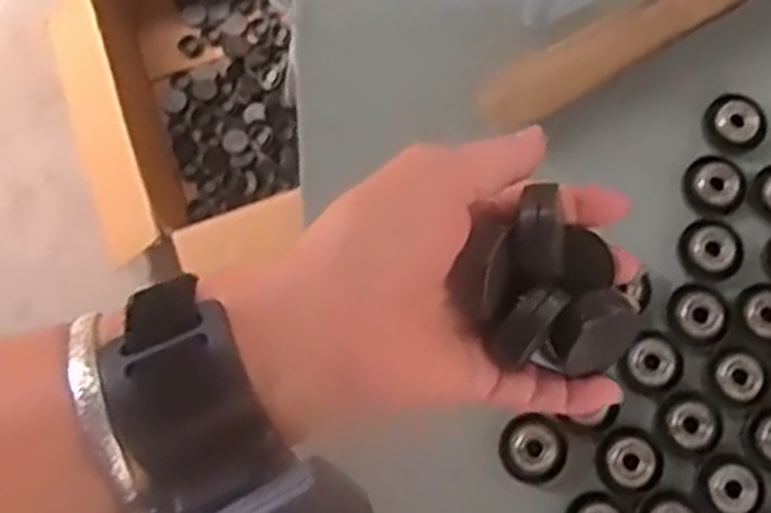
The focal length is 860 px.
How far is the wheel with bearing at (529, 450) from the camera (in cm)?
41.2
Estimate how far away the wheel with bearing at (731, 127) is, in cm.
45.3
